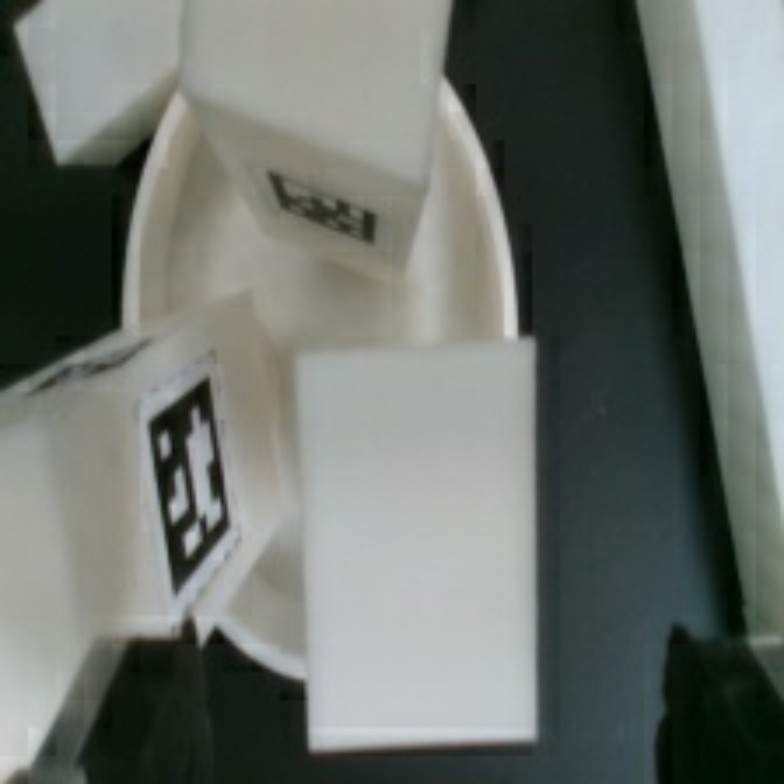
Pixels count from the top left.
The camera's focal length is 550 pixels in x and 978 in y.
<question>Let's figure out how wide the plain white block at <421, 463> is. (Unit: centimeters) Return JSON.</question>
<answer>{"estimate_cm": 3}</answer>
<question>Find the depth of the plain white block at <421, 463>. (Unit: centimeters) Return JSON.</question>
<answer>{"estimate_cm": 8}</answer>
